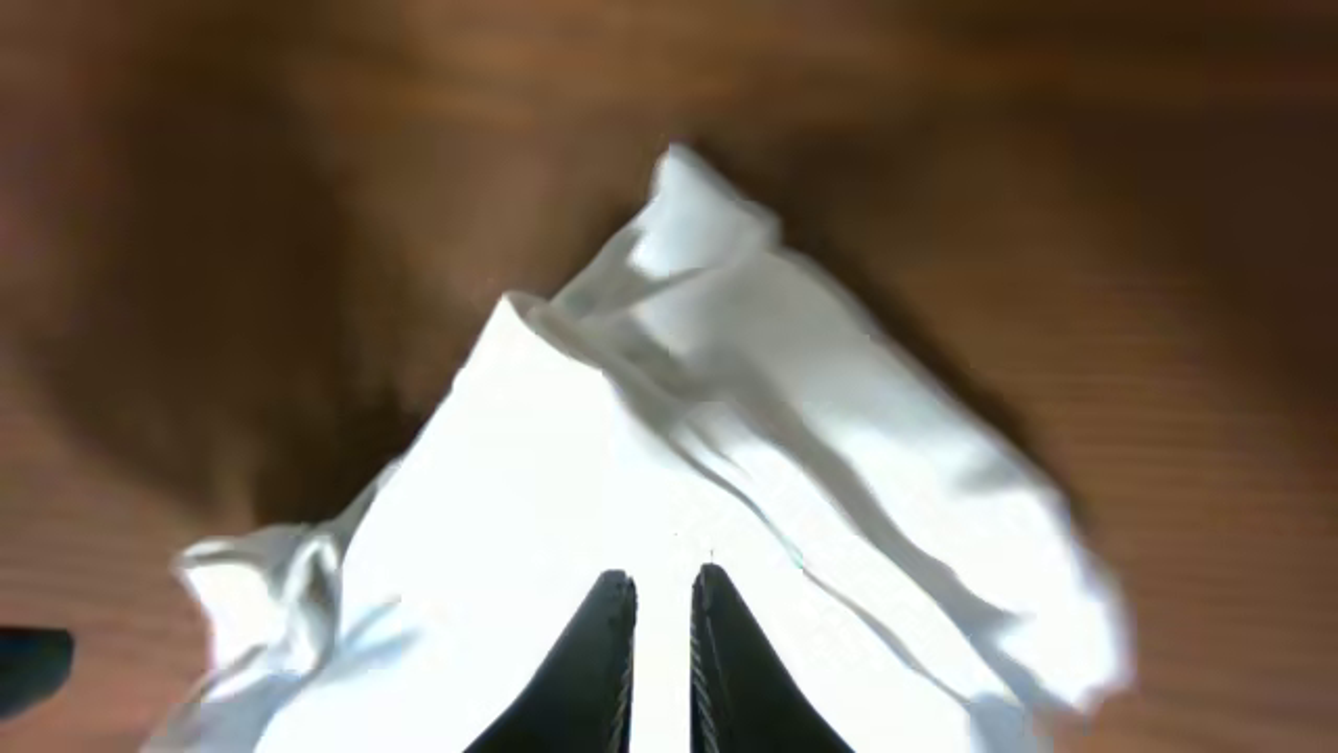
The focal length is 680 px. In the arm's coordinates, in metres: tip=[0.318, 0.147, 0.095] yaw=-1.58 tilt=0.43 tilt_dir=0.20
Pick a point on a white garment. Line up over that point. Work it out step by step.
White garment: pixel (690, 419)
Spot straight below the gripper: (694, 498)
Gap right in the picture ≈ -0.001 m
Gap up in the picture ≈ 0.022 m
Picture right, in the arm's axes = (cos(yaw), sin(yaw)) = (cos(-1.58), sin(-1.58)) = (-0.009, -1.000)
Picture up, in the arm's axes = (-sin(yaw), cos(yaw)) = (1.000, -0.009)
Move = gap right × picture right + gap up × picture up = -0.001 × (-0.009, -1.000) + 0.022 × (1.000, -0.009) = (0.022, 0.001) m
New position = tip + move = (0.318, 0.147) + (0.022, 0.001) = (0.340, 0.148) m
Distance to move = √(0.022² + 0.001²) = 0.022 m
Already lined up (within 0.02 m)? 0.022 ≥ 0.02, so no
